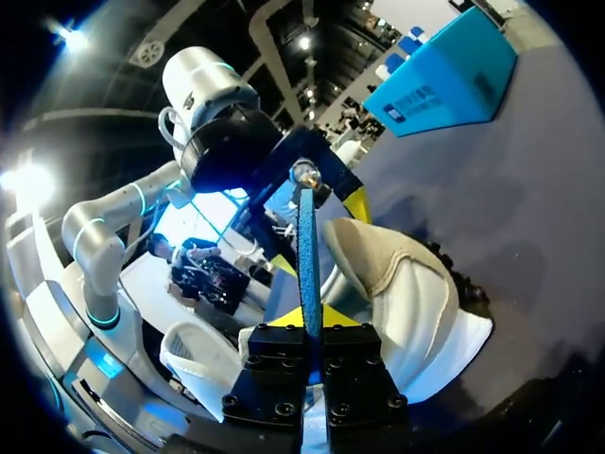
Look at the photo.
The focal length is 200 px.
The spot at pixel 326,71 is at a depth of 5.41 m.
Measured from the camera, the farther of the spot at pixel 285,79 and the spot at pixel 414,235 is the spot at pixel 285,79.
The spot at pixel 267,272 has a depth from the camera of 3.86 m.
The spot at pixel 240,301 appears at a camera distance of 1.39 m.
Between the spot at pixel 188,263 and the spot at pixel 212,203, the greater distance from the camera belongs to the spot at pixel 212,203.
